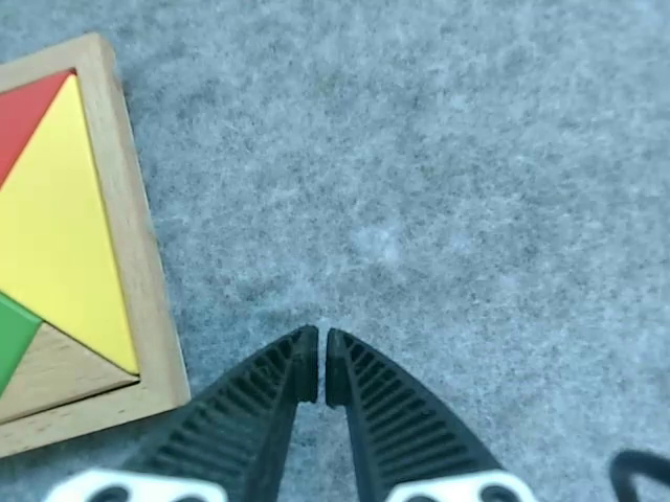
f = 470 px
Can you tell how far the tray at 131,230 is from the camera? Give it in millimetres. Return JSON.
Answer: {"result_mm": 140}
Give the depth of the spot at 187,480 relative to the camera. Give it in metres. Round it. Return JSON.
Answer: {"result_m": 0.08}
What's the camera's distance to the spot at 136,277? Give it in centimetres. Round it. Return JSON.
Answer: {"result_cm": 14}
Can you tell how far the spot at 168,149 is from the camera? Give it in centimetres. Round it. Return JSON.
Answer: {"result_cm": 15}
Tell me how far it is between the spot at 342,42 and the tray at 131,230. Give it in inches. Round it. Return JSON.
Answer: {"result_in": 3}
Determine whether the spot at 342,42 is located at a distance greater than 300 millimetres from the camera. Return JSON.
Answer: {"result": false}
